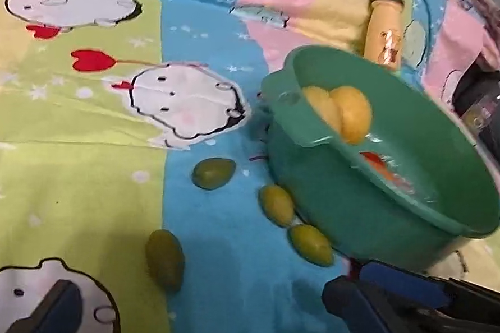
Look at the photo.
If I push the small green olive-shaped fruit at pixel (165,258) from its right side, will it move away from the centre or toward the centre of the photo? away from the centre
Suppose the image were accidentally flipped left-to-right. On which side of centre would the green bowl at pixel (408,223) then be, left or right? left
